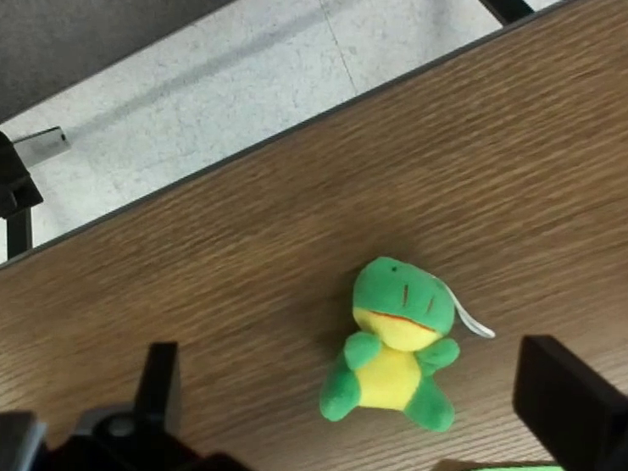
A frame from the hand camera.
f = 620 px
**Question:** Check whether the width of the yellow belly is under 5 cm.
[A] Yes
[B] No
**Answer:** A

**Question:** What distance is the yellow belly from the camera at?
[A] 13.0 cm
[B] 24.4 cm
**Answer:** B

